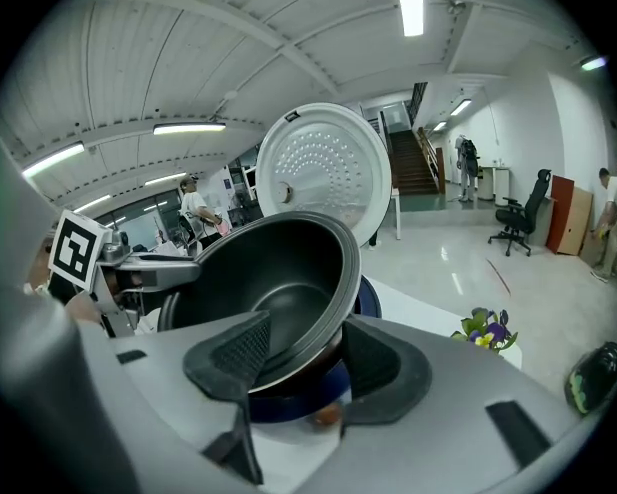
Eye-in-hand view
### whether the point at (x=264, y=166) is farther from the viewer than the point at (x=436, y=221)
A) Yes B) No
B) No

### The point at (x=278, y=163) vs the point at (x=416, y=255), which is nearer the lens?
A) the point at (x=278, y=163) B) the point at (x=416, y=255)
A) the point at (x=278, y=163)

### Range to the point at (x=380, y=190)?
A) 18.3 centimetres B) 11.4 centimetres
A) 18.3 centimetres

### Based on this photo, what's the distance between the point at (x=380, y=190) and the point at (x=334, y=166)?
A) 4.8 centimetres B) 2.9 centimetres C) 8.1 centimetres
C) 8.1 centimetres

